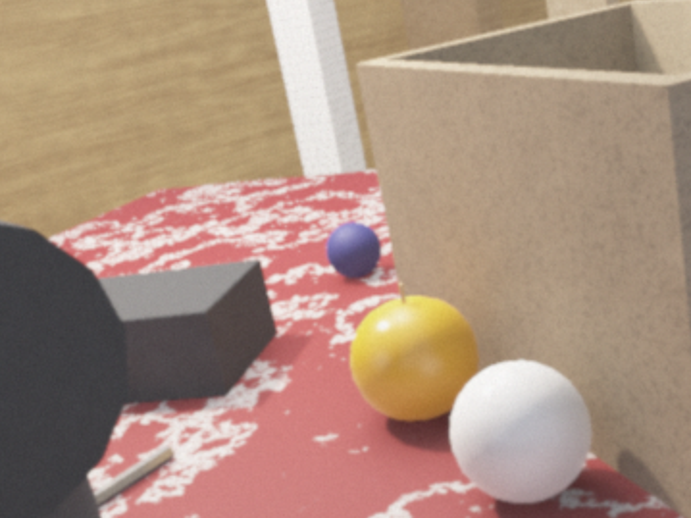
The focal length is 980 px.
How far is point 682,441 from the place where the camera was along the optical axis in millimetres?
361

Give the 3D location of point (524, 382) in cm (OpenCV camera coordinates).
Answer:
(7.2, 4.9, 38.8)

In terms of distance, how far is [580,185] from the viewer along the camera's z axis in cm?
38.2

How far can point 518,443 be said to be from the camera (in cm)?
37.8

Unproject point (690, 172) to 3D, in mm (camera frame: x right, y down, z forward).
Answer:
(115, -29, 324)

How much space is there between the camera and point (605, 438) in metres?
0.418

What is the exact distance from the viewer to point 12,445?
0.888 feet

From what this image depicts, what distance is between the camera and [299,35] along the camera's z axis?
1.624 metres

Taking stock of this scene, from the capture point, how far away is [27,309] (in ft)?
0.883

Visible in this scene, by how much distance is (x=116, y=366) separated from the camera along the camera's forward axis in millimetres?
286

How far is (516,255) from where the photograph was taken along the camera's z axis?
45.3 cm

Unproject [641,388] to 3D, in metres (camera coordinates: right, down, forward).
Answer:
(0.116, 0.051, 0.378)
